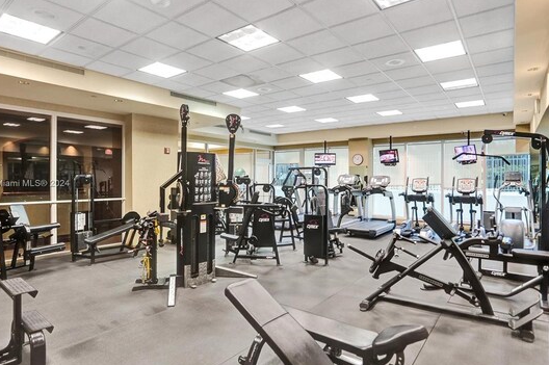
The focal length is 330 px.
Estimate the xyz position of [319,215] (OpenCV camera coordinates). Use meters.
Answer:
(0.80, 0.59, 5.85)

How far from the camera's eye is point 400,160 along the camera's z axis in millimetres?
11886

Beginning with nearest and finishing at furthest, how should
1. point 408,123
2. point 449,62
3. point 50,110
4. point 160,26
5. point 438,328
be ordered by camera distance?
point 438,328 → point 160,26 → point 449,62 → point 50,110 → point 408,123

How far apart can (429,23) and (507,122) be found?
23.9 feet

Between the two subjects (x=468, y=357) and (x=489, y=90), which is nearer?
(x=468, y=357)

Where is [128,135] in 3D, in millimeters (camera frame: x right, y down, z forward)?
(-3381, -1082, 7505)

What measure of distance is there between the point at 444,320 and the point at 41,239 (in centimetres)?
715

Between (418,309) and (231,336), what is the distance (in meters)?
2.16

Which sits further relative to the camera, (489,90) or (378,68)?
(489,90)

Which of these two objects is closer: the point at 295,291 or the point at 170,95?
the point at 295,291

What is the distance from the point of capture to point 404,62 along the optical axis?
5.46m

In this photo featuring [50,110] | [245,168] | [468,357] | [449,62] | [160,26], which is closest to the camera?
[468,357]

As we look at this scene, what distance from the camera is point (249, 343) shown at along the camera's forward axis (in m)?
2.98

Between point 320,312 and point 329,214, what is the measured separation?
312cm

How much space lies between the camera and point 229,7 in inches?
145

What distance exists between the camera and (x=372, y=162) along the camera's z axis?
1215cm

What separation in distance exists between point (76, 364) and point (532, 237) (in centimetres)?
840

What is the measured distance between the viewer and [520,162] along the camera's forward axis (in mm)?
9441

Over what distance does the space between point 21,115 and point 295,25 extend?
5.60 metres

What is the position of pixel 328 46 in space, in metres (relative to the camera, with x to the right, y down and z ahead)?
(0.78, -1.99, 4.80)

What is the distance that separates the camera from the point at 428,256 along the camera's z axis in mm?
3678

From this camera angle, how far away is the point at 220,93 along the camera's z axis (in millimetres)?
7190

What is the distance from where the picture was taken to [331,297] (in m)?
4.14
